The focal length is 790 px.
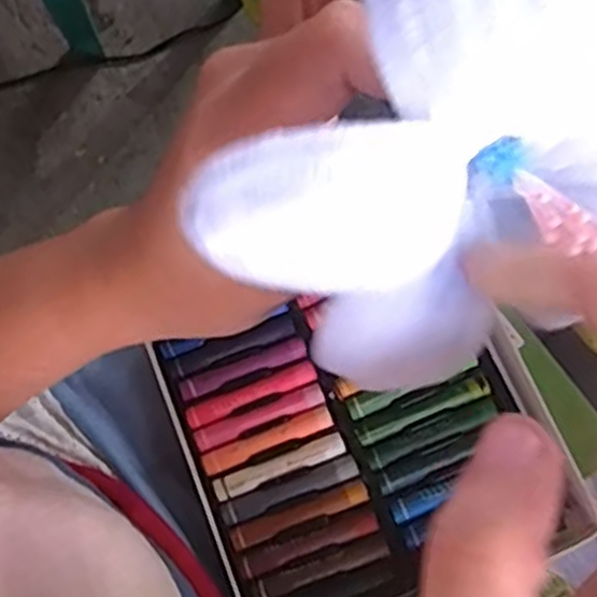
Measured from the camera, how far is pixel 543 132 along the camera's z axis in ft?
0.481

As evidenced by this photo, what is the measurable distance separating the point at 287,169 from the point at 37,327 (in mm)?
149

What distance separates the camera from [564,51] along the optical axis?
13.1 cm

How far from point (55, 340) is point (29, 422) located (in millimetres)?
177

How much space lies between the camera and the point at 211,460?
396 millimetres

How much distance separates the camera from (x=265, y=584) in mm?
381

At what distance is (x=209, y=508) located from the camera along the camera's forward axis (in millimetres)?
392

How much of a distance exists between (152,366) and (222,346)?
0.038m

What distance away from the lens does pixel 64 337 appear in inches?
9.84

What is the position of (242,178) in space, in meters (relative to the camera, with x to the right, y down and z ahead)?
(-0.009, -0.020, 0.131)

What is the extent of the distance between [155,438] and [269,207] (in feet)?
0.979

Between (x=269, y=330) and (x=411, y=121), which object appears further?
(x=269, y=330)

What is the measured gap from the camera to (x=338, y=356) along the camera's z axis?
0.168 meters

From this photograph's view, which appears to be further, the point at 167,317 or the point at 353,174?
the point at 167,317

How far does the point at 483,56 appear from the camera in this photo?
0.128 m

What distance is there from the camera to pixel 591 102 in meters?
0.142

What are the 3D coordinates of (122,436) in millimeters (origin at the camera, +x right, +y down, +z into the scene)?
(-92, 71, 412)

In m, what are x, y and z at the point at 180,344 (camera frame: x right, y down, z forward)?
(-0.062, 0.024, 0.409)

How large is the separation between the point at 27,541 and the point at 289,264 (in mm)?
168

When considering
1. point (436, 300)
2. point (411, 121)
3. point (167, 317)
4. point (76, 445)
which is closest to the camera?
point (411, 121)

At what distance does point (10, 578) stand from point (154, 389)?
17.5cm

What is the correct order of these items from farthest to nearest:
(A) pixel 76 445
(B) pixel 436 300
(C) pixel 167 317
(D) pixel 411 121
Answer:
(A) pixel 76 445 → (C) pixel 167 317 → (B) pixel 436 300 → (D) pixel 411 121

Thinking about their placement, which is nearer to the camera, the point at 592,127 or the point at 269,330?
the point at 592,127
